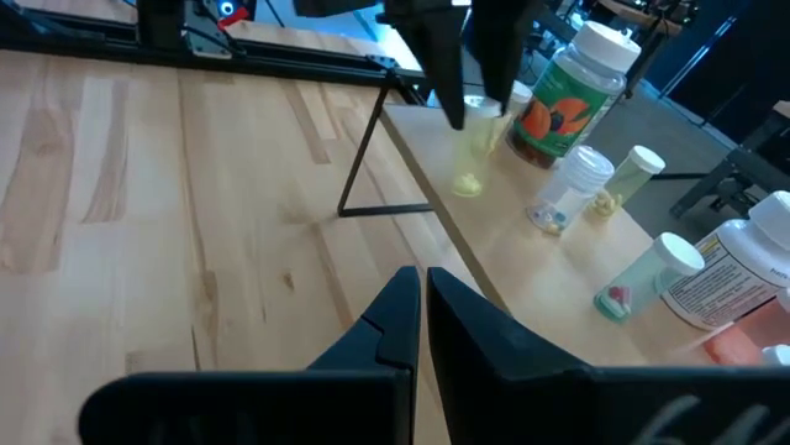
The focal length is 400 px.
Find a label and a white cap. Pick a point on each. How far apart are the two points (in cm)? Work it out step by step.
Label: pixel (565, 106), depth ≈ 32.8 cm
White cap: pixel (605, 45), depth ≈ 30.2 cm
Offset in the image plane ≈ 4.4 cm
Depth offset = 32.8 − 30.2 = 2.6 cm
Distance = √(offset in the image plane² + depth offset²) = √(4.4² + 2.6²) = 5.1 cm
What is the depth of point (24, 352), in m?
0.27
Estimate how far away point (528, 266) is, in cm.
26.5
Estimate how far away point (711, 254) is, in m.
0.26
